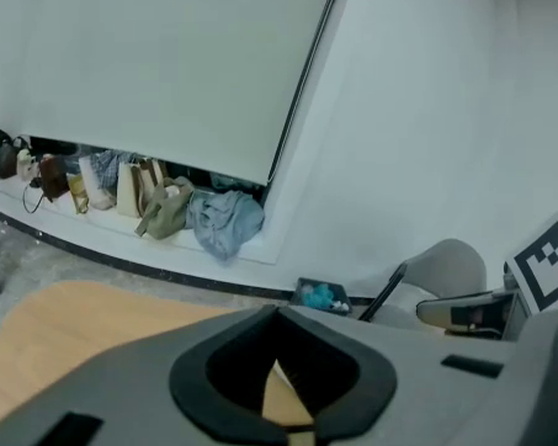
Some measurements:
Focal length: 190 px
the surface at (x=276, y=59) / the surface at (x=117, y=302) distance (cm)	103.1
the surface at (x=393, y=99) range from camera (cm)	63.4
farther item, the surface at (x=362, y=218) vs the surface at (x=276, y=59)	surface at (x=362, y=218)
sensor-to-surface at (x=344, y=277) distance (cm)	107.4
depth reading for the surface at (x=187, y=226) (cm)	76.4
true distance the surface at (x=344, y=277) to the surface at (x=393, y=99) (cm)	97.1
